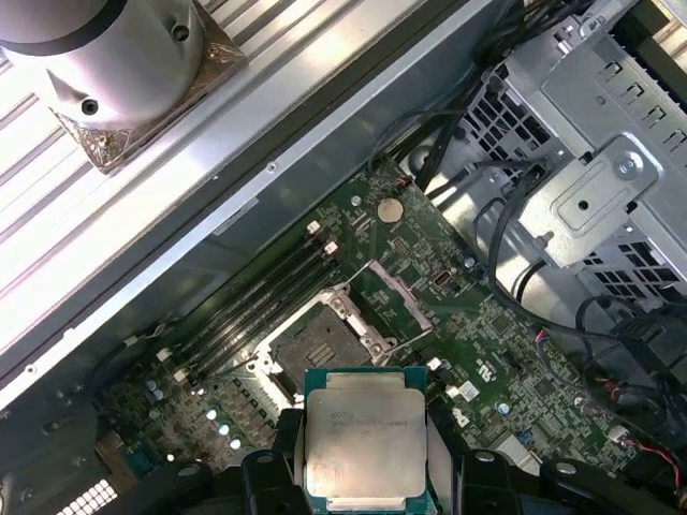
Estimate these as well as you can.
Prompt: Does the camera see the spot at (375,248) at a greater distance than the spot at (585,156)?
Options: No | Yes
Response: Yes

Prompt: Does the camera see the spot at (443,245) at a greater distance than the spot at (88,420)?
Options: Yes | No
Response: Yes

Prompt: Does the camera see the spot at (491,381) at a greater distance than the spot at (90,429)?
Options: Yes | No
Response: Yes

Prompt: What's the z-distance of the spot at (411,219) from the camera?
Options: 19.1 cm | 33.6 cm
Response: 33.6 cm

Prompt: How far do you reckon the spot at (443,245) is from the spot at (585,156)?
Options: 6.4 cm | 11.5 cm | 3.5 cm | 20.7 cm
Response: 11.5 cm

